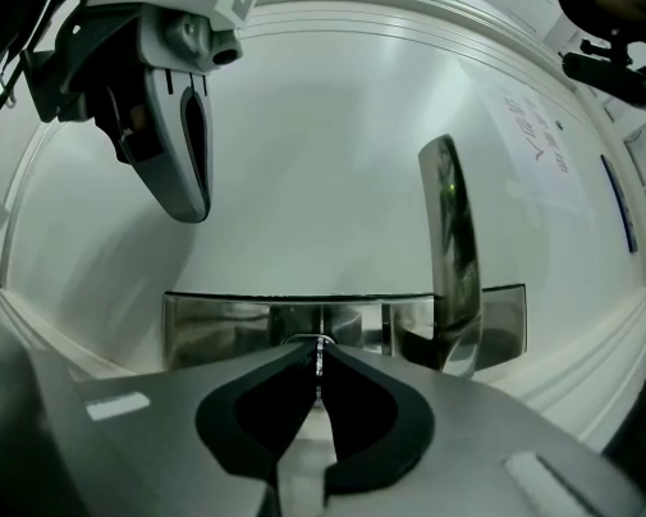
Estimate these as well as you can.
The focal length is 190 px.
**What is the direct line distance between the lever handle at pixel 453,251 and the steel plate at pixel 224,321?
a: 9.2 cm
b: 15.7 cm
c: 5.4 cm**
b

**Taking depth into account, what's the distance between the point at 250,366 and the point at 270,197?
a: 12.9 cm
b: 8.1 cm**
a

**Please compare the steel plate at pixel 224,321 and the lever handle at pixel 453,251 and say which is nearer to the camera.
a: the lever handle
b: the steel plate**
a

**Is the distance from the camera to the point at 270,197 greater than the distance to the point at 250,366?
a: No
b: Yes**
b

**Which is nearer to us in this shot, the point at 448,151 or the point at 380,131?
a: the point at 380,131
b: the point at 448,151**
b

